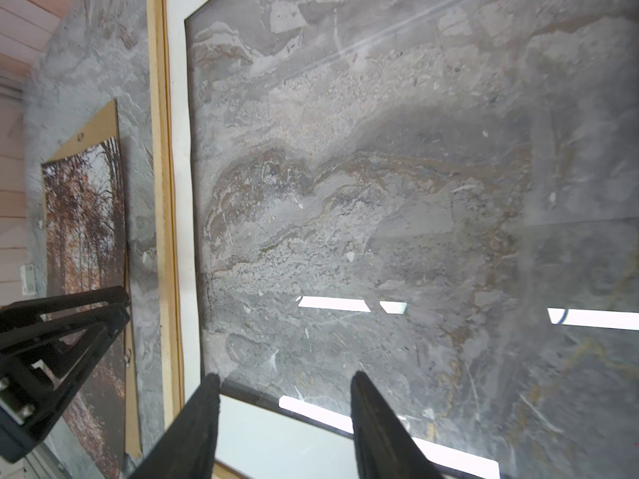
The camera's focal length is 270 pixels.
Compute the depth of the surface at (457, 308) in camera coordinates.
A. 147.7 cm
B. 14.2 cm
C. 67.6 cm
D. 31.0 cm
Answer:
B. 14.2 cm
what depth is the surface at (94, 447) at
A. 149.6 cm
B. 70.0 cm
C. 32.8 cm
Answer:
C. 32.8 cm
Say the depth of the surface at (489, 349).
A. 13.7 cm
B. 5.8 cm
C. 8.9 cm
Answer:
A. 13.7 cm
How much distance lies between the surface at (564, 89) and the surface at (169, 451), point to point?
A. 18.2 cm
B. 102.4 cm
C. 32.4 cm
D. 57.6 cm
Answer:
A. 18.2 cm
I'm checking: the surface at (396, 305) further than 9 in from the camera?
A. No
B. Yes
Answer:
A. No
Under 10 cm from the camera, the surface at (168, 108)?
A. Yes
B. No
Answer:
B. No
